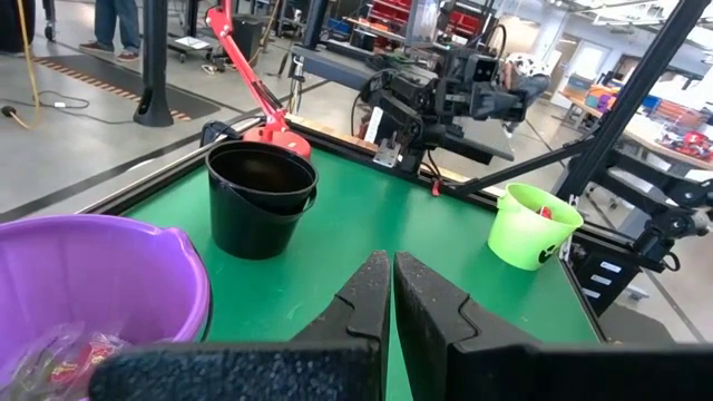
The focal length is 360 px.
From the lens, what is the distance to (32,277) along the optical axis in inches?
10.48

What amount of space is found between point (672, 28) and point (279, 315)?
2.693ft

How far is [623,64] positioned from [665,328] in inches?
120.14

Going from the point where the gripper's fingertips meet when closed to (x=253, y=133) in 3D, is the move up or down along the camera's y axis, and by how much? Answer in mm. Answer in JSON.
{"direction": "up", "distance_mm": 169}

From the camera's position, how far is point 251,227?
0.446 metres

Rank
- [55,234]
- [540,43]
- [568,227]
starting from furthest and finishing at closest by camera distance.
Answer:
[540,43] > [568,227] > [55,234]

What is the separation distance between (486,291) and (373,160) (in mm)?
428

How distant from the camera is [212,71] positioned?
162.53 inches

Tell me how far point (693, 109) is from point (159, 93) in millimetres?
3392

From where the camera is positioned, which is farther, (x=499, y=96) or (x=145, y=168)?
(x=145, y=168)

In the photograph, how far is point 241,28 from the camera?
14.476 ft

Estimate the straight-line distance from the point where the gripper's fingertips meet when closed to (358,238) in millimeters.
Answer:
493

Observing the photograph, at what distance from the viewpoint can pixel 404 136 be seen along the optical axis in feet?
2.786

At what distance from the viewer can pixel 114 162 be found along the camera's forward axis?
6.856 ft

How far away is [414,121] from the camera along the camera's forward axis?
0.807m

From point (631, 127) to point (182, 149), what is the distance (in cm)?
275.1

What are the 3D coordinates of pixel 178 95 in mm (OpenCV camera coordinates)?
(-1649, -993, 3271)

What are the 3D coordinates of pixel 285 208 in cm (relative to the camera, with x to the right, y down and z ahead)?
(-9.1, 0.6, 44.7)

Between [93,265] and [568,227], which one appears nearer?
[93,265]

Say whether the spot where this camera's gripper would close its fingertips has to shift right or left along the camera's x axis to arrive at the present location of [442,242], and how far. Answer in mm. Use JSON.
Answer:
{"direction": "right", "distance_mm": 145}

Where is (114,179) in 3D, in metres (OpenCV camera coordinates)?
(-1.333, -0.131, 1.944)

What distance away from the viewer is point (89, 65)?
320.5cm

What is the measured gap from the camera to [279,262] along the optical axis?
0.497 metres

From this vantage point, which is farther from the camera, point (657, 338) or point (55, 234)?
point (657, 338)

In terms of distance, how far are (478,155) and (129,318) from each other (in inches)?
42.03

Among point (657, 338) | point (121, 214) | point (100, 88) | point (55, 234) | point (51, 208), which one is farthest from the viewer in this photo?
point (100, 88)

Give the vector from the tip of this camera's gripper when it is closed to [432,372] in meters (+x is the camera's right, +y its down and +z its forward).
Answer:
(0.004, 0.013, -0.040)
